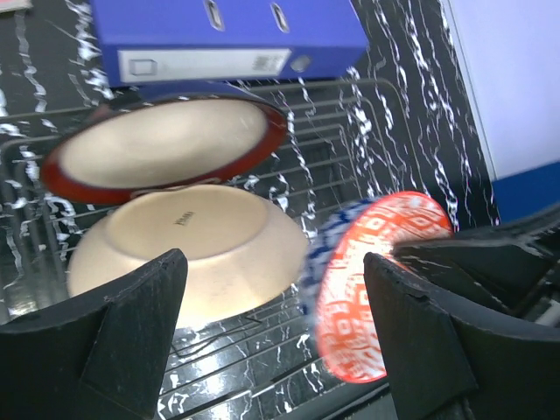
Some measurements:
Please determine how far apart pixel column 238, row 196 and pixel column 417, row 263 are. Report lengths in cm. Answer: 17.2 centimeters
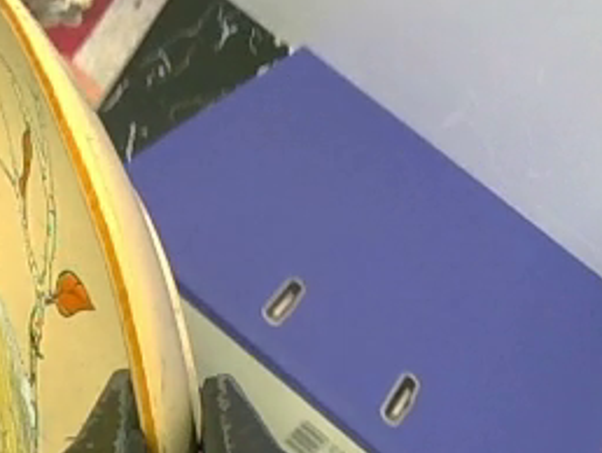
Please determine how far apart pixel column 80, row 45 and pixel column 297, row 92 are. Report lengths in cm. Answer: 15.2 centimeters
